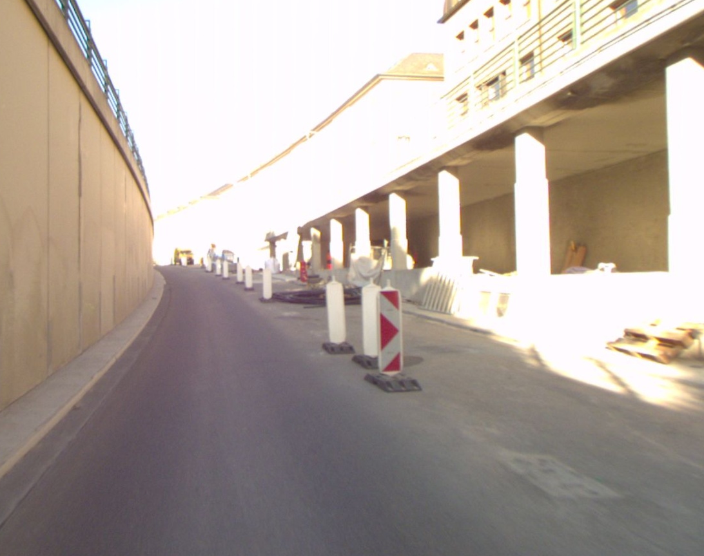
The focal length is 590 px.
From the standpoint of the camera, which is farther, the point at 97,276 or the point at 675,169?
the point at 97,276

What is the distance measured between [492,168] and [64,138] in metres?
13.0

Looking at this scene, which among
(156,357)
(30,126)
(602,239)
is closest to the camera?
(30,126)

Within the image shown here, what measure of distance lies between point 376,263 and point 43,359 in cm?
1779

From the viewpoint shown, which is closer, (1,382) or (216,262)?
(1,382)

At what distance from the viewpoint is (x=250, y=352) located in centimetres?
1080

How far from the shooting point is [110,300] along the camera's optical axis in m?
12.1

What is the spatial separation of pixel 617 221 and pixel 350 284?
410 inches

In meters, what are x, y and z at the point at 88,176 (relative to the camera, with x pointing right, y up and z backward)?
(-4.81, 1.84, -9.81)

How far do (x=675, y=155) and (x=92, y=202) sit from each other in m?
9.24

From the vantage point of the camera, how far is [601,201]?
1905 centimetres

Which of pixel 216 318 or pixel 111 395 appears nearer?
pixel 111 395

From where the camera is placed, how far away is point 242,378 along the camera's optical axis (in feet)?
27.9

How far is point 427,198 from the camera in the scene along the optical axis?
2404 cm

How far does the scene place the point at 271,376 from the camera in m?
8.68

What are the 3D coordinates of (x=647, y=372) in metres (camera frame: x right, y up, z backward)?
(3.76, -1.27, -9.02)

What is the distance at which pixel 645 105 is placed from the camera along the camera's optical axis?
1228 centimetres

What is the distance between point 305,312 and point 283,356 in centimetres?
750

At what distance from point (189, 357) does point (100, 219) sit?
11.1 ft

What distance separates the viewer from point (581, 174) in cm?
1988

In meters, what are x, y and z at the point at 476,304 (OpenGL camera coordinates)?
(2.77, -0.64, -15.43)

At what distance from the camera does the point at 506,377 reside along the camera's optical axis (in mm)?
8761

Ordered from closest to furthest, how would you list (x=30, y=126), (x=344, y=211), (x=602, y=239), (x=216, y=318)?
(x=30, y=126) → (x=216, y=318) → (x=602, y=239) → (x=344, y=211)
